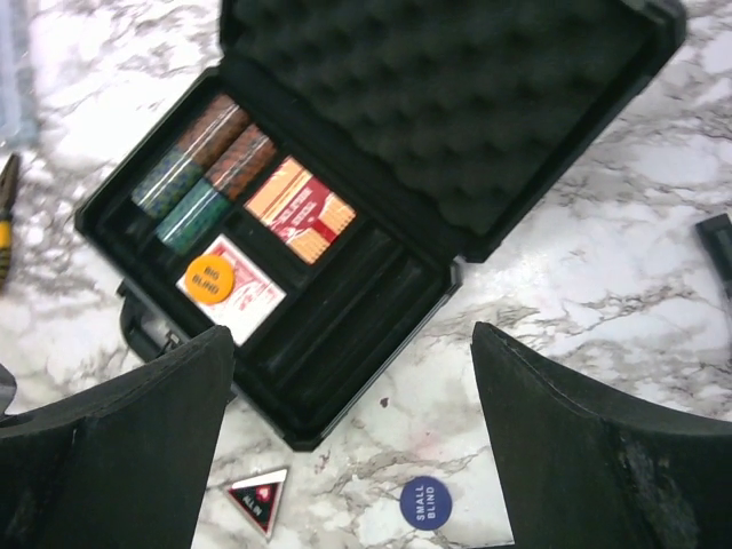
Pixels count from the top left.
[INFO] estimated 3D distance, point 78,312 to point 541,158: 18.7 in
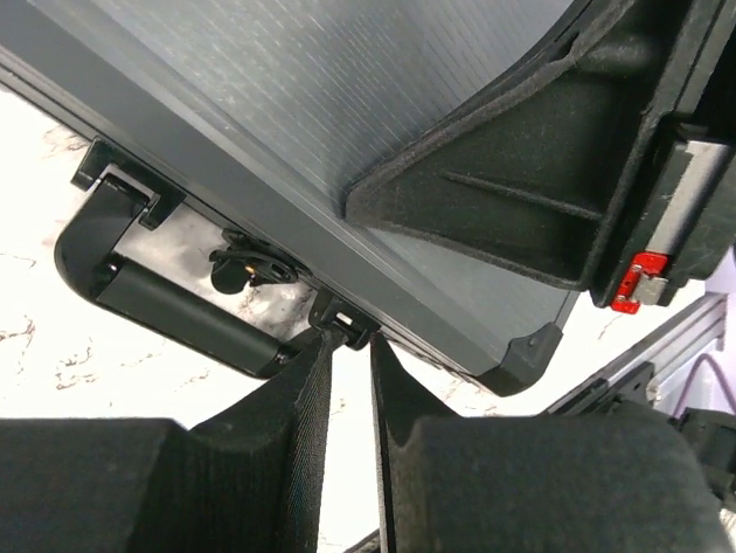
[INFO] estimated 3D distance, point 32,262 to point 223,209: 4.0 in
